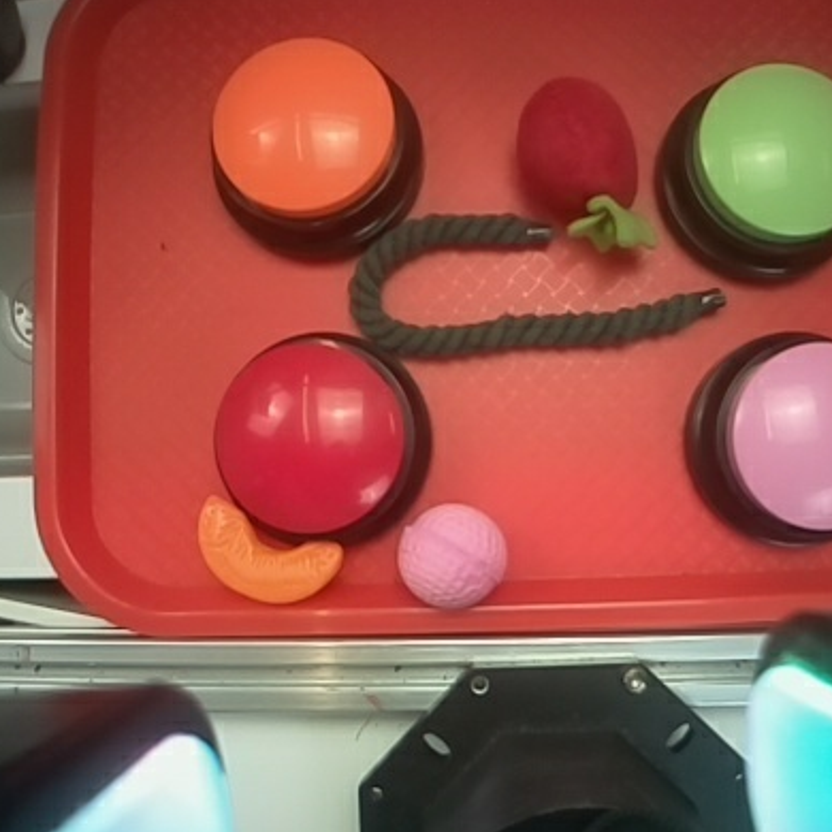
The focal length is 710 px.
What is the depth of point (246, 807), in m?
0.28
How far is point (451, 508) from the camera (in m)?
0.27
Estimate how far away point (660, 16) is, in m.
0.30
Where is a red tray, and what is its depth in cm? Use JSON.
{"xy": [158, 295], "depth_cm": 29.1}
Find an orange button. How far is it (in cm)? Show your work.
Location: (306, 112)
Edges: (214, 128), (393, 128)
Size in the image = 393 - 214 = 179 px
True size ≈ 6.9 cm
Depth = focal length · true size / size in the image = 710 · 6.9 / 179 = 27.4 cm
